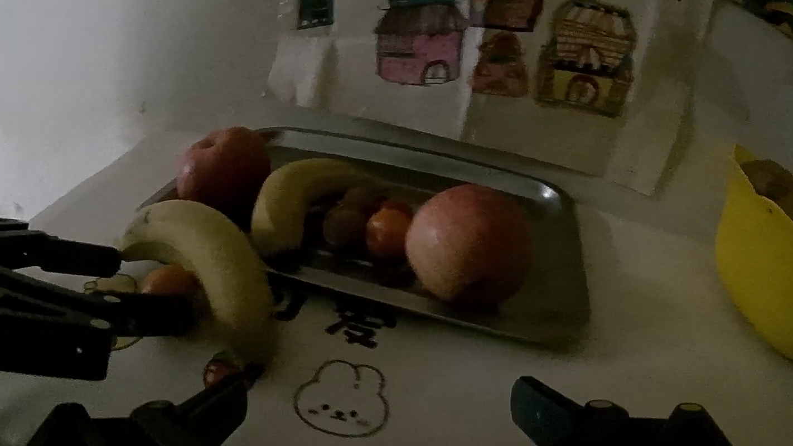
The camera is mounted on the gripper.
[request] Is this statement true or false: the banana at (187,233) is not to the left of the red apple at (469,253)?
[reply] false
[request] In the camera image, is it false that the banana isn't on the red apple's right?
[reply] no
